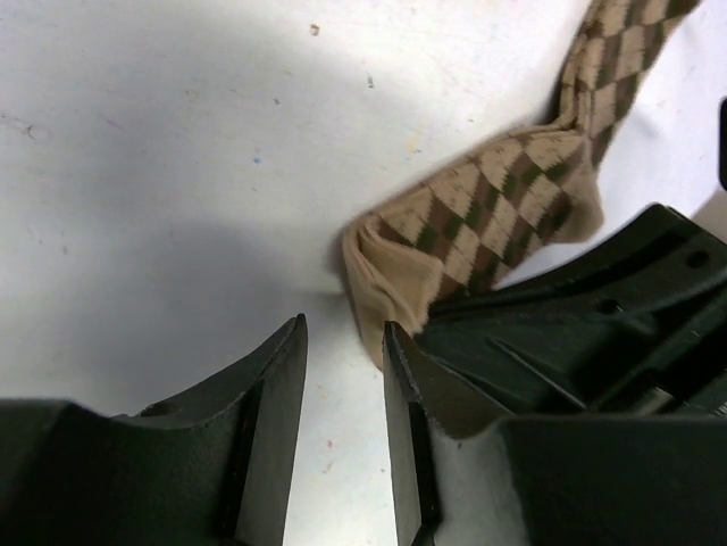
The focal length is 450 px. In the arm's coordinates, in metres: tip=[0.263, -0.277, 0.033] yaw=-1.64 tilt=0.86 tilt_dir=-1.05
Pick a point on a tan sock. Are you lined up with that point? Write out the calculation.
Tan sock: at (448, 238)
Going straight down, the gripper lands at: (307, 306)
Gap right in the picture ≈ 0.066 m
Gap up in the picture ≈ 0.013 m
Picture right, in the arm's axes = (cos(yaw), sin(yaw)) = (cos(-1.64), sin(-1.64)) = (-0.069, -0.998)
Picture up, in the arm's axes = (-sin(yaw), cos(yaw)) = (0.998, -0.069)
Move = gap right · picture right + gap up · picture up = 0.066 · (-0.069, -0.998) + 0.013 · (0.998, -0.069) = (0.008, -0.067) m
Goal = tip + move = (0.263, -0.277) + (0.008, -0.067) = (0.271, -0.344) m
Distance to move = √(0.008² + (-0.067)²) = 0.067 m
Lined up (within 0.02 m)? 0.067 ≥ 0.02, so no
